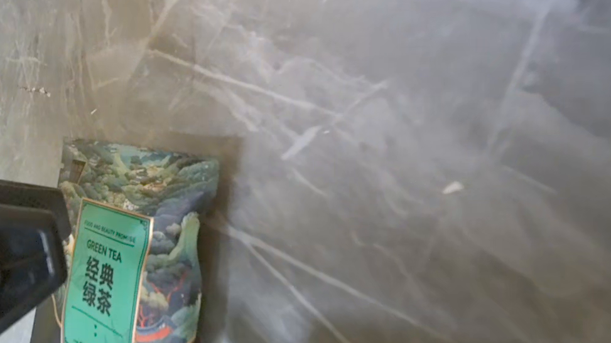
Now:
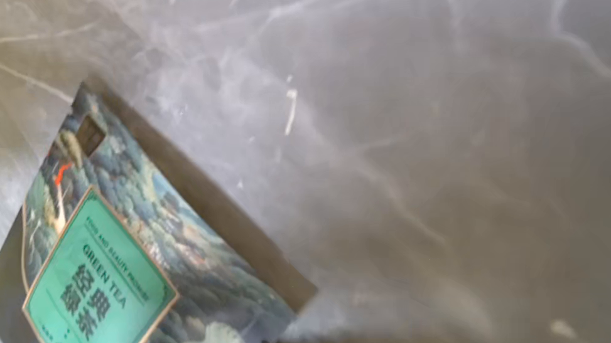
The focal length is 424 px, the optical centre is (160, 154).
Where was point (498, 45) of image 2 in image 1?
out of view
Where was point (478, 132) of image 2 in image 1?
out of view
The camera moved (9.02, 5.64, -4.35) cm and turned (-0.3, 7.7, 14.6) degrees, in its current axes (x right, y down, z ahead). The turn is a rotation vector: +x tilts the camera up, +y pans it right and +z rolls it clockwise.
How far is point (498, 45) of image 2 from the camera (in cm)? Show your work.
In image 1: out of view, so can't triangulate
Depth ≈ 7.5 cm
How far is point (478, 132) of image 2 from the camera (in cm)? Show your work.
In image 1: out of view, so can't triangulate
Depth ≈ 7.7 cm
